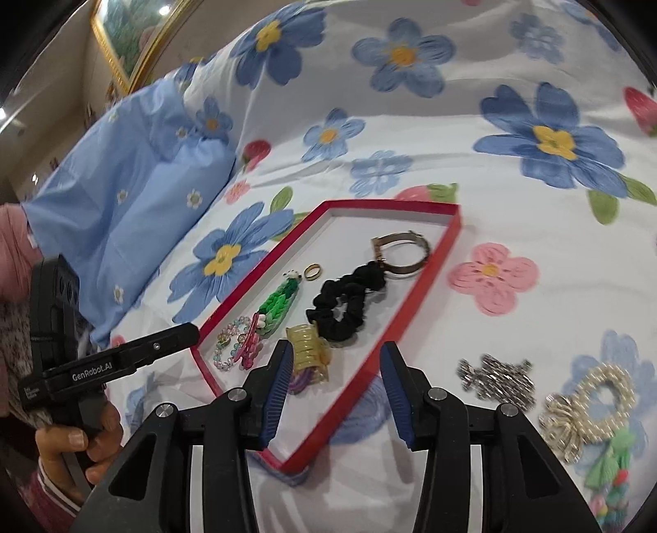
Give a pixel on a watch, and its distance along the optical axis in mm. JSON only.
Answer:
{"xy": [405, 254], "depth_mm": 255}

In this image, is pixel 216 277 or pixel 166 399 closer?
pixel 166 399

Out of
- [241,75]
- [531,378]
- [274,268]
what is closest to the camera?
[531,378]

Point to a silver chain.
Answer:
(497, 375)

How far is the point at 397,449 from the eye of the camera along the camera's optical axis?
0.132 m

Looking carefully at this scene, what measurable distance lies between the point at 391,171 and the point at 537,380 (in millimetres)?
343

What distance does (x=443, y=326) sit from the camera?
18.3 cm

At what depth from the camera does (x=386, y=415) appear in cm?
15.3

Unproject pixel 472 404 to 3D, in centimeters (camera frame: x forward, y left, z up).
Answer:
(13.3, -9.1, -8.1)

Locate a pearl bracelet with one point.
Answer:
(591, 404)

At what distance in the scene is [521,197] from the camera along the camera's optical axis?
21.9cm

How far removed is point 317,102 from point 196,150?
1.356 feet

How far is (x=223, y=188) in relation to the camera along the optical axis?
0.636 m

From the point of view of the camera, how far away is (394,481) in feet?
0.382

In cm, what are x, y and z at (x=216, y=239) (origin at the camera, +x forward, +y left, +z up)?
(47.8, 24.2, 8.6)

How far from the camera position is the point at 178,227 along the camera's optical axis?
54.5 cm

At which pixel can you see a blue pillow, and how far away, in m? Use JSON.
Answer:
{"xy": [136, 193], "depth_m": 0.561}

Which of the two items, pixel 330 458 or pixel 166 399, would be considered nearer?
pixel 330 458

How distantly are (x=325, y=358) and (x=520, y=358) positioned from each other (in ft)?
0.503

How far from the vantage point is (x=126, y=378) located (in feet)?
0.951

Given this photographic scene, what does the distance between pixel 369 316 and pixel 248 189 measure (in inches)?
18.49
